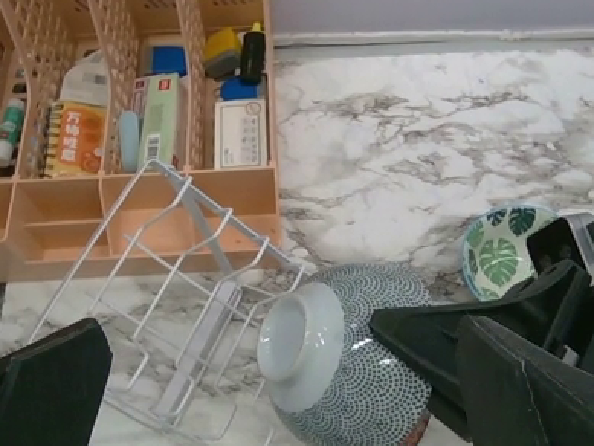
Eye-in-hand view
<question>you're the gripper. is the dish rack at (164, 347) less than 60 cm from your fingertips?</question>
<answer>Yes</answer>
